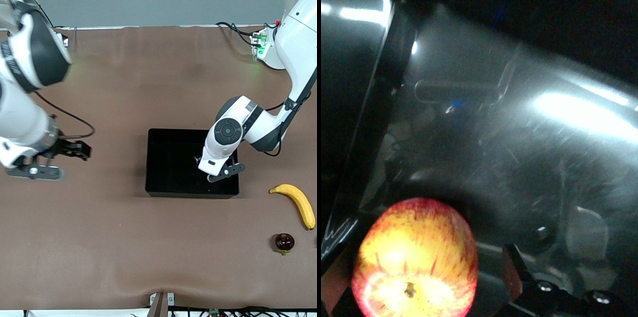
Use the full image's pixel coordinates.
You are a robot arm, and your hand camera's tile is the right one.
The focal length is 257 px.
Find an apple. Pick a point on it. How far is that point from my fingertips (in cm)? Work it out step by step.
Where the fingertips would meet: at (427, 257), depth ≈ 16.4 cm
Apple: at (418, 257), depth ≈ 13.0 cm
Forward = object depth - fingertip depth = 13.0 - 16.4 = -3.4 cm
Right of the fingertips ≈ -0.2 cm
Down from the fingertips ≈ -1.3 cm
Distance = sqrt(forward^2 + right^2 + down^2) = sqrt((-3.4)^2 + (-0.2)^2 + (-1.3)^2) = 3.6 cm
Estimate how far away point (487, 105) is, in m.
0.168
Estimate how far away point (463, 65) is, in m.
0.163
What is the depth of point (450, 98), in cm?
16.9
